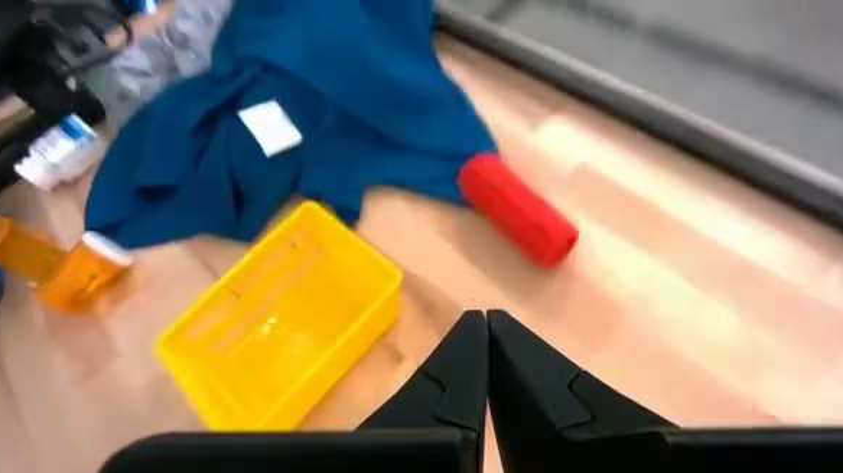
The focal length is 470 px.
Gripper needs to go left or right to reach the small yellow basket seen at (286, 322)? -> Left, as far as I can tell.
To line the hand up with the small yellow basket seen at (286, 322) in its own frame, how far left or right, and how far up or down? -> The gripper should go 14.4 centimeters left and 13.0 centimeters down.
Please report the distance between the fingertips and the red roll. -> The gap is 26.5 centimeters.
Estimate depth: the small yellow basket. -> It's roughly 38.7 centimeters from the lens.
